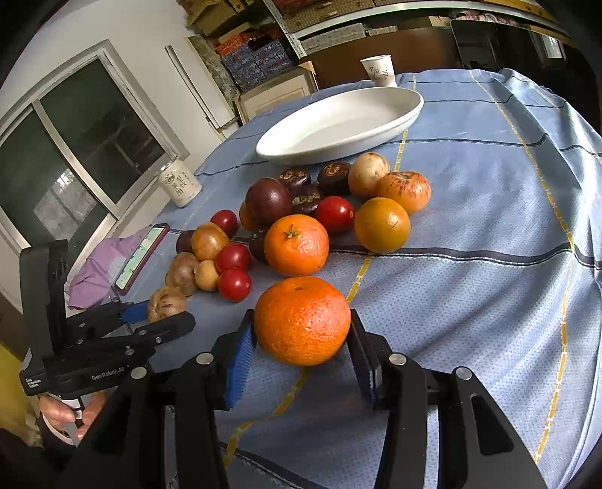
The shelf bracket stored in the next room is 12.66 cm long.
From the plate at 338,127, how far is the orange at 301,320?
324 millimeters.

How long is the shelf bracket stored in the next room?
The shelf bracket is 12.66 cm long.

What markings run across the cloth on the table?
Yellow and dark lines run across the cloth.

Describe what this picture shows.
A black gripper holds an orange citrus fruit above a table with a blue cloth, with a pile of other fruits, a white plate and a paper cup beyond it, while a second gripper reaches in from the left.

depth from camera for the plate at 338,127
319 millimeters.

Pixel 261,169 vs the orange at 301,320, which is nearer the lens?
The orange at 301,320.

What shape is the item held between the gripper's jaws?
Round, slightly flattened

